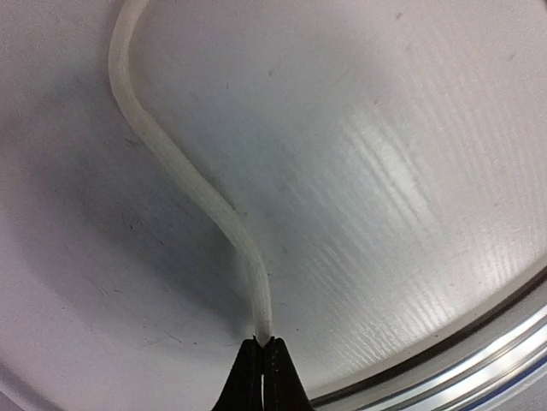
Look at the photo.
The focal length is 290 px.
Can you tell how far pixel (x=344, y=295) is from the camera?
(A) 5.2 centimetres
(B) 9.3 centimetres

(B) 9.3 centimetres

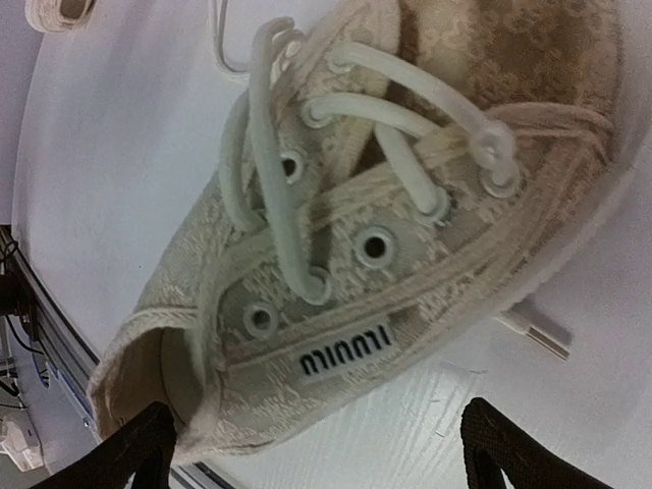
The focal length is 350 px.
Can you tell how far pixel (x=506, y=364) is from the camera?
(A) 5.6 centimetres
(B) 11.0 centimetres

(B) 11.0 centimetres

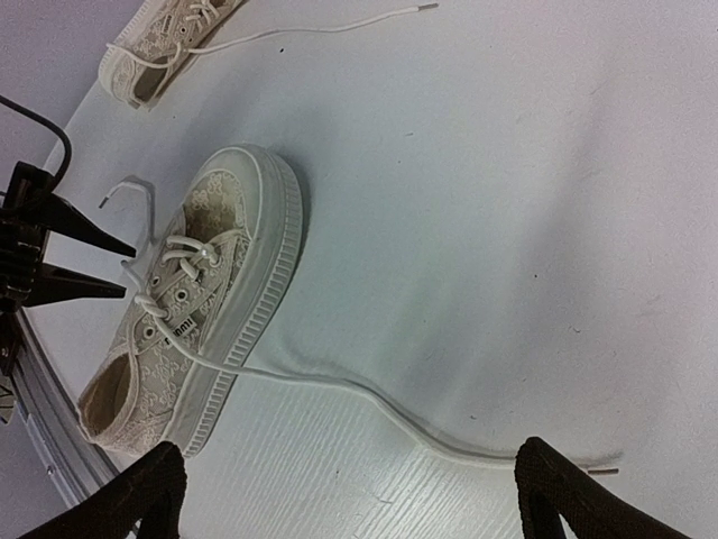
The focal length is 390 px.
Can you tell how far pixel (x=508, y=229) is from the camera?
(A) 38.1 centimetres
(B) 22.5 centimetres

(B) 22.5 centimetres

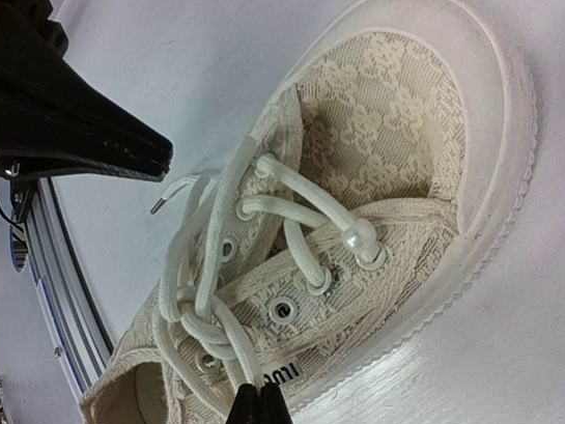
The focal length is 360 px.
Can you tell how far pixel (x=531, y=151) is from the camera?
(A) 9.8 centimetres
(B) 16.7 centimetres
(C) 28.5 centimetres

(A) 9.8 centimetres

